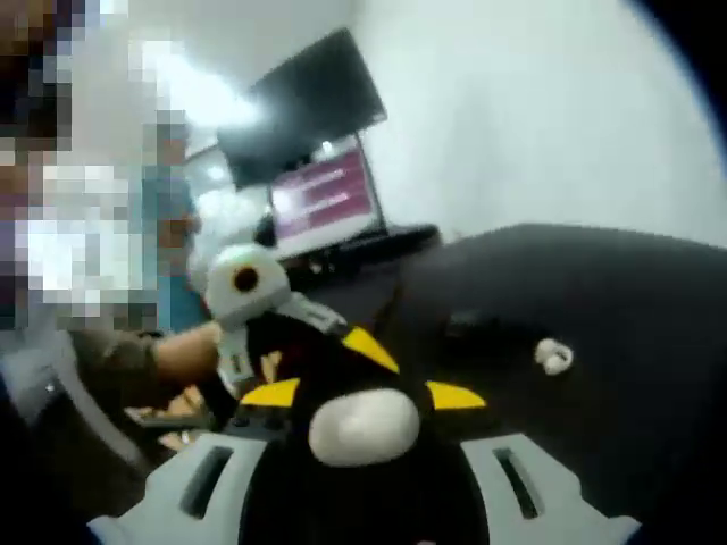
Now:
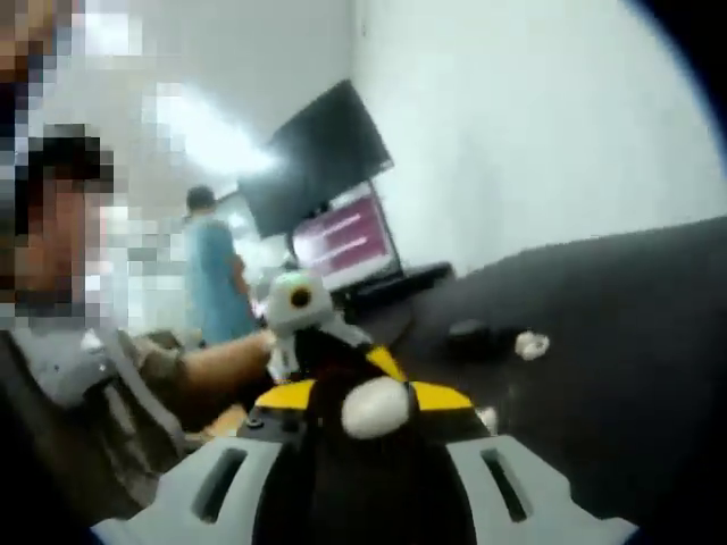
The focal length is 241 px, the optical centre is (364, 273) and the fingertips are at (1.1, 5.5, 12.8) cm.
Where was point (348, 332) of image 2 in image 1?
[314, 313]
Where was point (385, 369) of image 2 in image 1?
[370, 355]
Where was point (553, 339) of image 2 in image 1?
[575, 351]
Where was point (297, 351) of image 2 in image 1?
[249, 348]
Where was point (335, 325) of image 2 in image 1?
[296, 306]
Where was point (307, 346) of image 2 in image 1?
[262, 337]
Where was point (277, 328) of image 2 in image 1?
[223, 320]
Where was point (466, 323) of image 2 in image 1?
[470, 312]
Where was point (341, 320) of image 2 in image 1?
[303, 300]
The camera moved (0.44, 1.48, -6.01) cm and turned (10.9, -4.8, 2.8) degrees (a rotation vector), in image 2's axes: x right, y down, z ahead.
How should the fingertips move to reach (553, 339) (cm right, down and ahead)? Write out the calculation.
In image 1: (575, 351)
Lens distortion: too large to triangulate
Depth by eye ~ 16.3 cm
Right of the camera ~ 17.1 cm
Down from the camera ~ 5.9 cm
Offset = (right, down, depth) - fingertips = (17.1, 5.9, 16.3) - (1.1, 5.5, 12.8) = (16.0, 0.4, 3.5) cm
If I closed now, would that point be between the fingertips? no
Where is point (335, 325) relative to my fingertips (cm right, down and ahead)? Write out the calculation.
In image 1: (296, 306)
Lens distortion: small
Corrected for the turn = (296, 306) rotated by (-10.9, 4.8, -2.8) degrees = (318, 356)
Disparity in y = 356 - 325 = 31 px
Pixels from centre = 356 - 273 = 83 px
Depth = (focal length * move down - pixels from centre * move ahead) / disparity = (241 * 1.48 - 83 * (-6.01)) / 31 = (356.68 - (-498.83)) / 31 = 855.51 / 31 = 27.6 cm
Right of the camera = (x - centre x) * depth / focal length = (335 - 364) * 27.6 / 241 = -3.3 cm
Down from the camera = (y - centre y) * depth / focal length = (325 - 273) * 27.6 / 241 = 6.0 cm
Offset = (right, down, depth) - fingertips = (-3.3, 6.0, 27.6) - (1.1, 5.5, 12.8) = (-4.4, 0.5, 14.8) cm
If I closed now, would that point be between the fingertips? no
